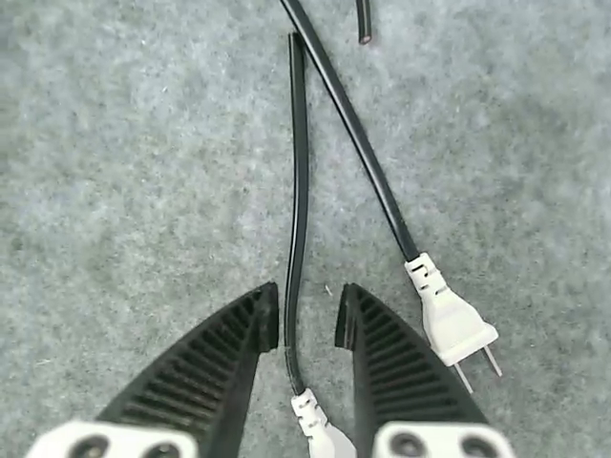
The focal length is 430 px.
Query: Find the distance between pixel (225, 416) and the camera. Use inches. Number only.
Result: 3.3
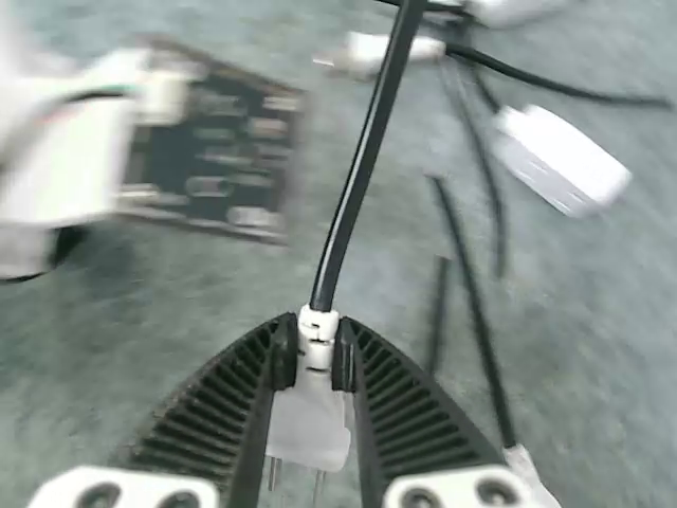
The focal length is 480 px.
Query: Find the distance between the plug near (308, 418) and the camera. Use inches. Number only.
Result: 5.3
